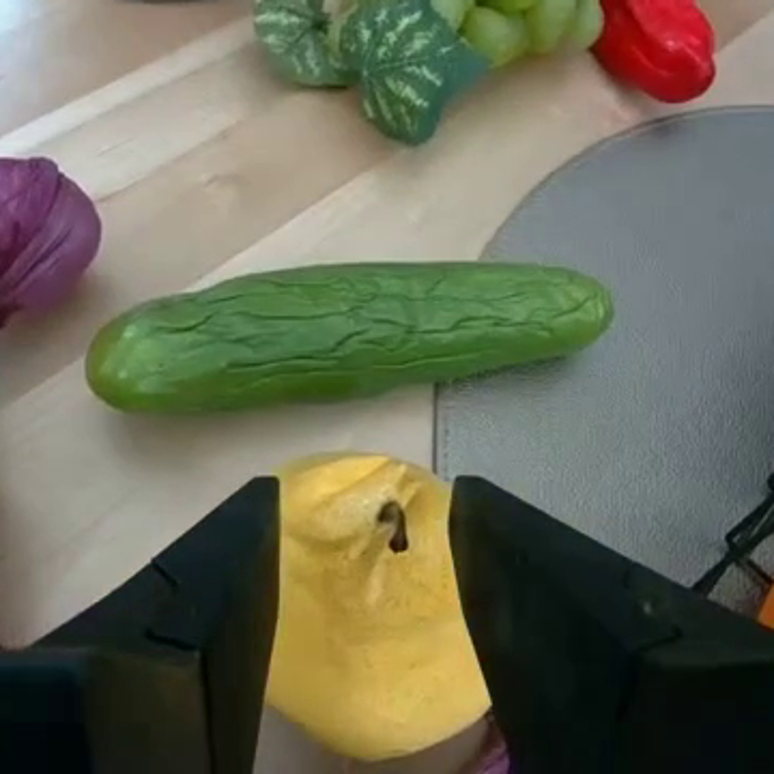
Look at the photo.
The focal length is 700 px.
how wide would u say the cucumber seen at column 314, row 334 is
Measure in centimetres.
4.2 centimetres.
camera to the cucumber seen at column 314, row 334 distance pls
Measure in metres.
0.213 metres.
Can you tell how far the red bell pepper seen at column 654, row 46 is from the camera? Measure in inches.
11.6 inches.
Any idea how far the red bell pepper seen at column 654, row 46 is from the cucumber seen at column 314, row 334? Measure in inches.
8.4 inches.
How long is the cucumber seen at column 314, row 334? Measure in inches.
6.7 inches.
